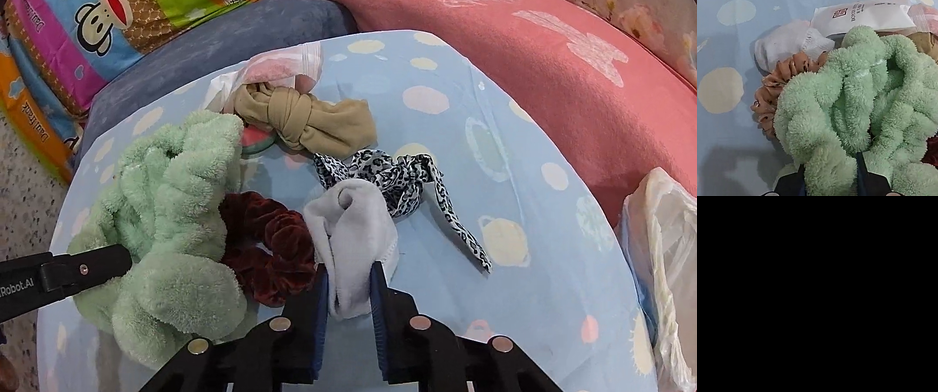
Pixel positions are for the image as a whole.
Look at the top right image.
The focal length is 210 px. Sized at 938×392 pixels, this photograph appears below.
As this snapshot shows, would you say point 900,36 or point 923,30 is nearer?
point 900,36

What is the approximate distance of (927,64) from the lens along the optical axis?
13.5 centimetres

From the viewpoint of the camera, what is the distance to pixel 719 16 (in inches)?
8.28

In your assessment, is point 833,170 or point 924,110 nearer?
point 833,170

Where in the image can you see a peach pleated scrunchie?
(778, 91)

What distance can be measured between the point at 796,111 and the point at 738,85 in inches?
3.80

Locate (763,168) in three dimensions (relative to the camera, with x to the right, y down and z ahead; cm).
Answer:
(-4.6, 5.8, 16.1)

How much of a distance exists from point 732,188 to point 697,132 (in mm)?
57

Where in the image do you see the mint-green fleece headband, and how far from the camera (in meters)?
[858, 115], 0.126 meters

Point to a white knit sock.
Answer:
[781,48]

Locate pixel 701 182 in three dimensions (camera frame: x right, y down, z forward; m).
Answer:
(-0.100, 0.069, 0.144)

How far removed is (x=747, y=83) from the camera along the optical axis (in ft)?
0.61

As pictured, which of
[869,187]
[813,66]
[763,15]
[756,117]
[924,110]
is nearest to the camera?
[869,187]

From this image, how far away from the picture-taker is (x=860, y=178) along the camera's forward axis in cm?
9.4

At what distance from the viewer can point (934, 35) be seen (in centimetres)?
17.3

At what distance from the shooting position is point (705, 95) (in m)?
0.17

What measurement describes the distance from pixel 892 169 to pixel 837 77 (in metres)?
0.07

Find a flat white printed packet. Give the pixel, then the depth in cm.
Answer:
(865, 15), 18.2 cm

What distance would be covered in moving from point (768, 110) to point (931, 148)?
5.99 inches

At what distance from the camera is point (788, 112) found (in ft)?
0.37

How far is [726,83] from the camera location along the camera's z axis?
0.18m
